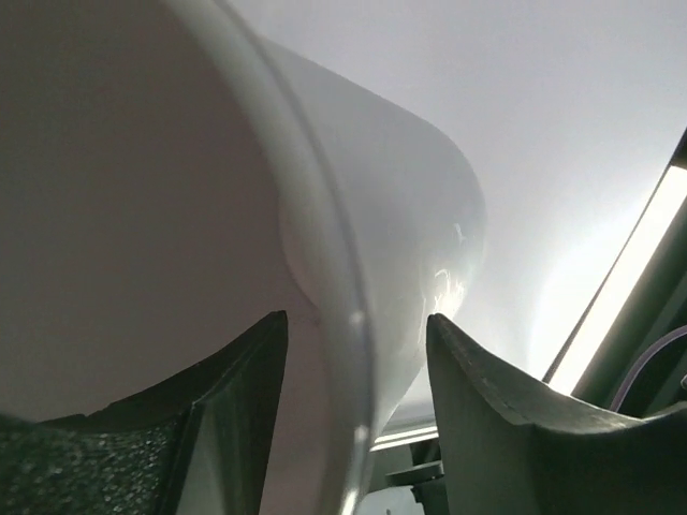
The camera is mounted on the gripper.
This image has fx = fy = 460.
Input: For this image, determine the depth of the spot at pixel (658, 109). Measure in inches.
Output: Around 28.7 inches
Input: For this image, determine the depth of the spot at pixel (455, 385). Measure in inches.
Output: Around 3.8 inches
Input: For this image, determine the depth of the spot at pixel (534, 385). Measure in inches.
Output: Around 3.4 inches
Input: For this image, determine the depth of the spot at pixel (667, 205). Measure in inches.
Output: Around 85.2 inches
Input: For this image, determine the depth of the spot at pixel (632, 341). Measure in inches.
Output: Around 91.8 inches
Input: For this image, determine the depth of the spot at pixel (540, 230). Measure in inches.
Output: Around 30.5 inches
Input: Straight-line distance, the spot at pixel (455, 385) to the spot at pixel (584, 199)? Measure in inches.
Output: Around 31.5 inches
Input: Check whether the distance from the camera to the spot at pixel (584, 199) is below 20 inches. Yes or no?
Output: No
